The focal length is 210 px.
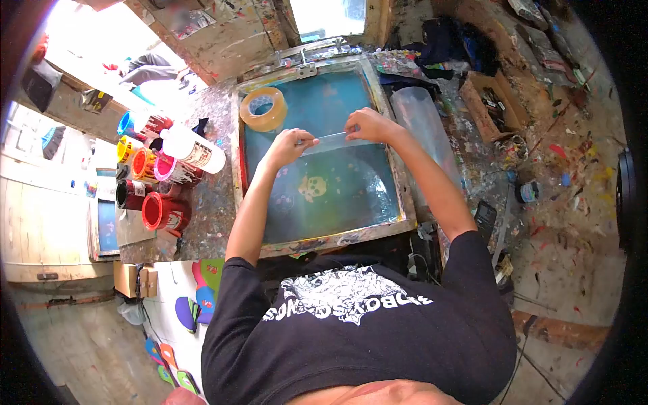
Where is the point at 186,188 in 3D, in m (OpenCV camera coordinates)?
(-0.415, -0.042, 0.570)

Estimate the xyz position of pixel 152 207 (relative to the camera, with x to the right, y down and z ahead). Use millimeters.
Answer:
(-476, 19, 464)

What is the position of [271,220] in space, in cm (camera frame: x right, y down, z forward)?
(-11.9, 5.2, 54.5)

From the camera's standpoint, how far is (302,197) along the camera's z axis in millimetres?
541

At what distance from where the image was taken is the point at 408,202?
18.57 inches

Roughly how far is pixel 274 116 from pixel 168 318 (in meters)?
1.700

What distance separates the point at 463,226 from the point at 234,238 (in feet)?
1.481

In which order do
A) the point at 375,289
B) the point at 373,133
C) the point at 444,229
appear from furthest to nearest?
the point at 373,133 → the point at 444,229 → the point at 375,289

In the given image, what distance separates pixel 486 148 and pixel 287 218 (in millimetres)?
648

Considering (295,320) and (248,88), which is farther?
(248,88)

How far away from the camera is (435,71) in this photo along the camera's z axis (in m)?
0.526

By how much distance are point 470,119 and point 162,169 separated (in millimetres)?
979

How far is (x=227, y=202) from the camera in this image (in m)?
0.577

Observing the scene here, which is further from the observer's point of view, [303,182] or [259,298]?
[303,182]

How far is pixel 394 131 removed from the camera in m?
0.400

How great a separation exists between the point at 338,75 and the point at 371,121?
0.916 feet

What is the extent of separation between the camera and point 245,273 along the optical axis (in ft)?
1.113

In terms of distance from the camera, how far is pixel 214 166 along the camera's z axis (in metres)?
0.581

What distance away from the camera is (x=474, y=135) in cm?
48.7

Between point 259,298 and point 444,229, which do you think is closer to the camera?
point 259,298

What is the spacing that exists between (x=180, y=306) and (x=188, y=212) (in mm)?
1097

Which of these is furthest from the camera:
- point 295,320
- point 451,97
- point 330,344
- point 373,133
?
point 451,97

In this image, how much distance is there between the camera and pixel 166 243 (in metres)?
0.568
